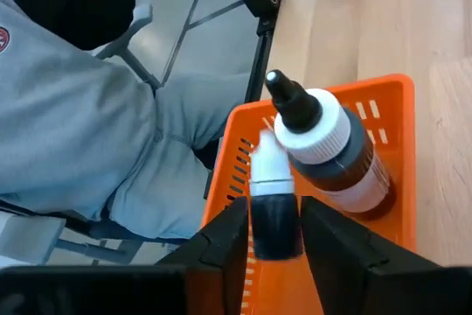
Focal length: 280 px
**Would you say the bigger white-capped bottle at pixel (332, 157) is less than 3 inches from the gripper's fingertips?**
yep

**Would you say the white cap at pixel (270, 164) is less than 0.4 inches from the gripper's fingertips?**
nope

